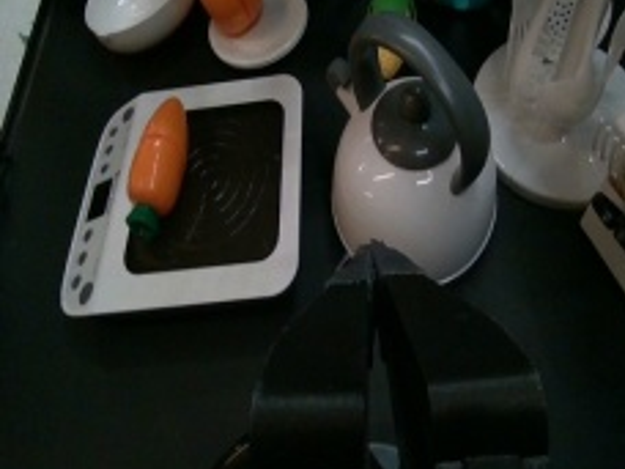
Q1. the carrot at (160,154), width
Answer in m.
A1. Best guess: 0.033m.

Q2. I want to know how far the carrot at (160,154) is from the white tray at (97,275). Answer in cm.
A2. Straight line: 7.6cm.

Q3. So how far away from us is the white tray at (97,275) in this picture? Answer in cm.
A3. Approximately 29.7cm.

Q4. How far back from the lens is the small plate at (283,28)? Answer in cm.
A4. It's about 41.2cm away.

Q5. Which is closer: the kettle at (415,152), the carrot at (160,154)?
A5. The kettle is closer.

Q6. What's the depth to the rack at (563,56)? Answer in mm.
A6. 280mm or so.

